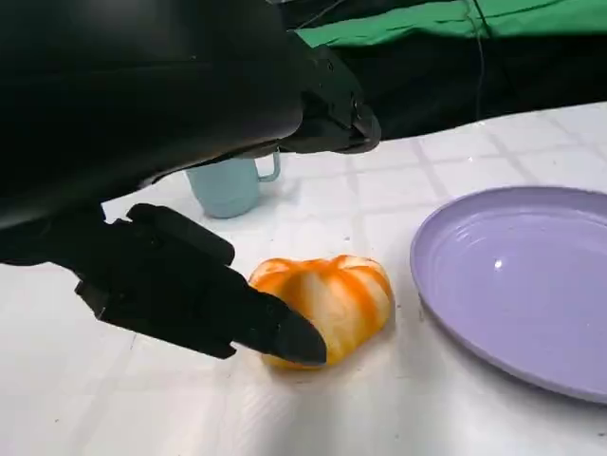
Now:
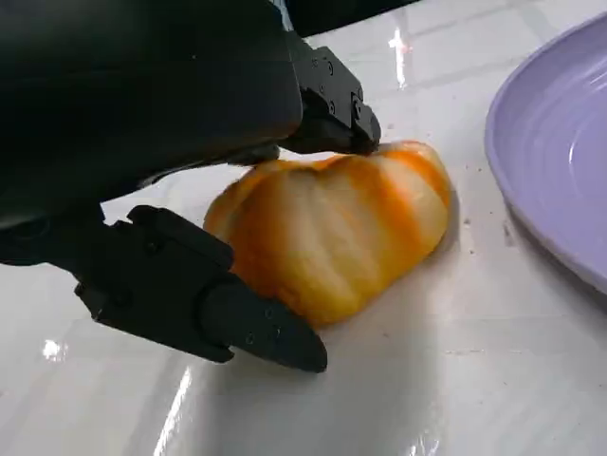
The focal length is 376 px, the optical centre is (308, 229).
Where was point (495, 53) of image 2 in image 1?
[412, 199]
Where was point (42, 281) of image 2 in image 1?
[60, 330]
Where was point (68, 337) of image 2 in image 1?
[107, 375]
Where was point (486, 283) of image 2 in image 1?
[408, 343]
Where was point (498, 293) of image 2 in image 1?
[415, 349]
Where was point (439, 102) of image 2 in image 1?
[378, 227]
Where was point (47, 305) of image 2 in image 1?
[75, 350]
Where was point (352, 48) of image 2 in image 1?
[314, 171]
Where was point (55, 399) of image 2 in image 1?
[109, 420]
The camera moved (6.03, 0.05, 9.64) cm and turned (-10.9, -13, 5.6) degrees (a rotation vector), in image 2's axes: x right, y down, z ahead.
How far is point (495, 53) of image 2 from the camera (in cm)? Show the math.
Match in image 1: (412, 199)
Lens distortion: small
Corrected for the turn = (412, 199) rotated by (10.9, 13, -5.6) degrees = (510, 102)
Disparity in y = 102 - 53 = 49 px
Pixels from centre = 102 - 229 = -127 px
Depth = (focal length * move down - pixels from centre * move ahead) / disparity = (376 * 0.05 - (-127) * 9.64) / 49 = (18.8 - (-1224.28)) / 49 = 1243.08 / 49 = 25.4 cm
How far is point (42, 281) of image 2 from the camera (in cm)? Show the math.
Match in image 1: (60, 330)
Lens distortion: small
Corrected for the turn = (60, 330) rotated by (10.9, 13, -5.6) degrees = (180, 266)
Disparity in x = 180 - 42 = 138 px
Pixels from centre = 180 - 308 = -128 px
Depth = (focal length * move right - pixels from centre * move ahead) / disparity = (376 * 6.03 - (-128) * 9.64) / 138 = (2267.28 - (-1233.92)) / 138 = 3501.2 / 138 = 25.4 cm
